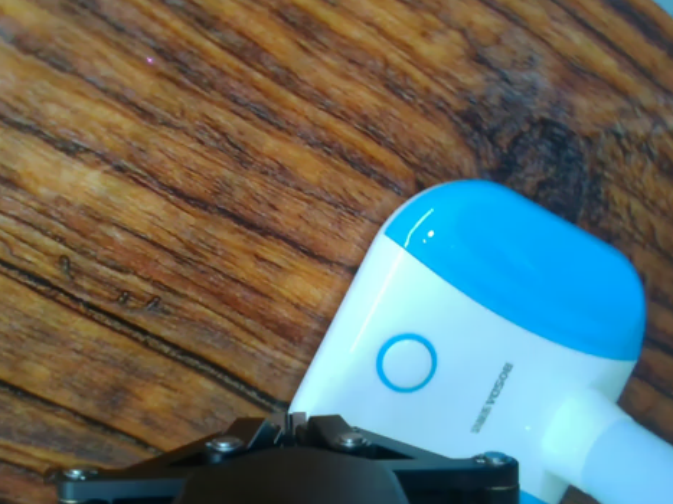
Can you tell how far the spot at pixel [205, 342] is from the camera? 10.9 inches.
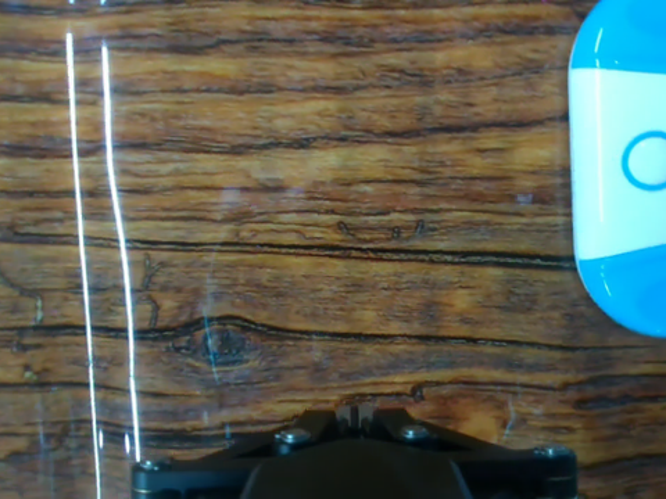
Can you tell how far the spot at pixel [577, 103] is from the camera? 11.2 inches.
